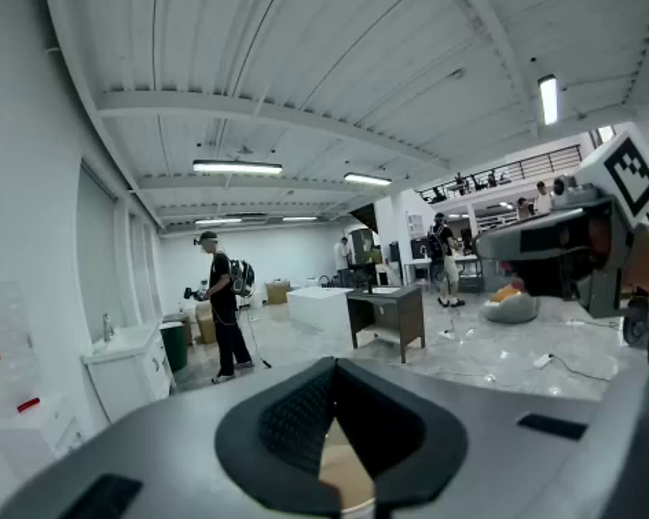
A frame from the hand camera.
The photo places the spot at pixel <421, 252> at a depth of 5.19 m.
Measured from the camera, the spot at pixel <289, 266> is 6.25 m away.
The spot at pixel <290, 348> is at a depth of 3.00 m.
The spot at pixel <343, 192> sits 4.99 m from the camera.
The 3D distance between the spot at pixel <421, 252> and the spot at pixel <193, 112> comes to 5.43 m.
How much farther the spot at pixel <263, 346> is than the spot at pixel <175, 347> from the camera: 0.78 m.
